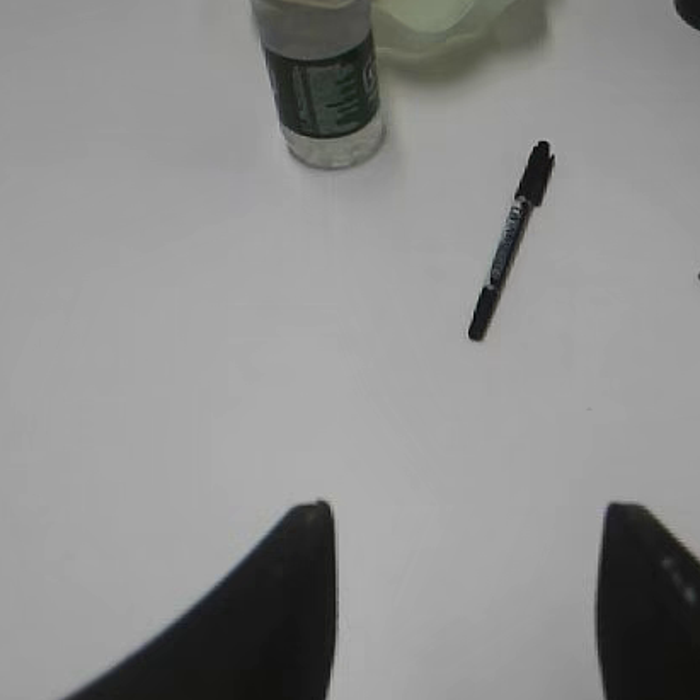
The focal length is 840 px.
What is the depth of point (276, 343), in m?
0.42
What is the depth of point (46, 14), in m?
0.58
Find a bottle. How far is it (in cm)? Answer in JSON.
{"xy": [312, 4], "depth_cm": 40.5}
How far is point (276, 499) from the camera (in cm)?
37.1
